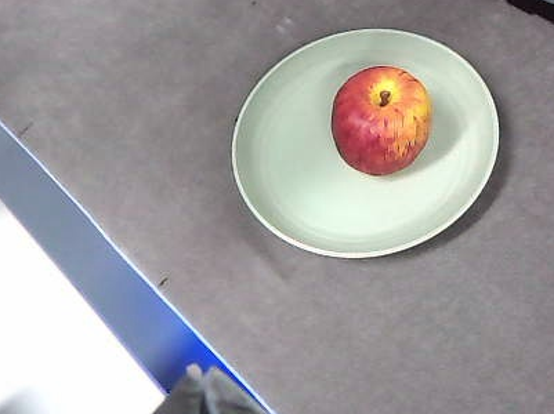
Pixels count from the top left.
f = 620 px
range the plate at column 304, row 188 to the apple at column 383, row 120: 9.2 cm.
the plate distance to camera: 50.5 cm.
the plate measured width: 19.9 cm.
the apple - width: 7.0 cm.
